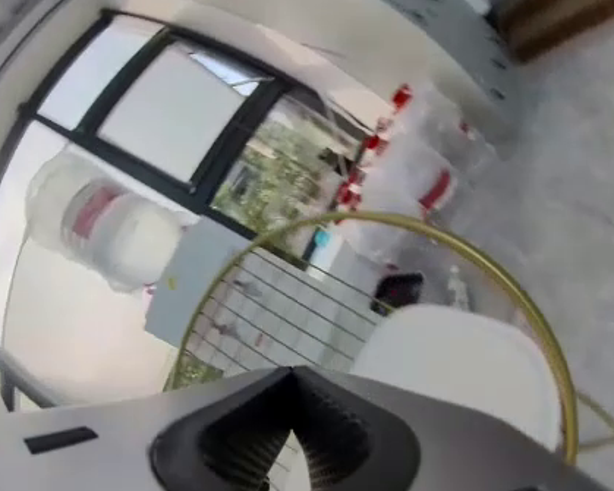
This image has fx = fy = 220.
[request] What depth does the camera see the surface at (320, 147) at? Round it. Answer in a sentence.
[reply] The z-distance from the camera to the surface at (320, 147) is 1.40 m.
[request] Of the surface at (216, 224) and the surface at (326, 185), which lies nearer to the camera? Answer in a sentence.
[reply] Comparing the surface at (216, 224) and the surface at (326, 185), the smaller distance from the camera belongs to the surface at (216, 224).
[request] From where the camera is, is the surface at (444, 126) the more distant one compared to the surface at (167, 110)?
[reply] Nope
[request] From where this photo was taken, how far away is the surface at (343, 135)? Round it. Answer in a sentence.
[reply] From where the picture was taken, the surface at (343, 135) is about 1.38 m away.
[request] Is the surface at (238, 69) in excess of 3 m from the lens?
[reply] Nope
[request] Determine the distance from the surface at (216, 224) to the surface at (444, 126). Round it. Answer in a sentence.
[reply] The distance separating the surface at (216, 224) and the surface at (444, 126) is roughly 0.94 m.
[request] Can you measure the surface at (320, 147) to the surface at (326, 185)? Round it. Answer in a sentence.
[reply] distance from the surface at (320, 147) to the surface at (326, 185) is roughly 0.26 m
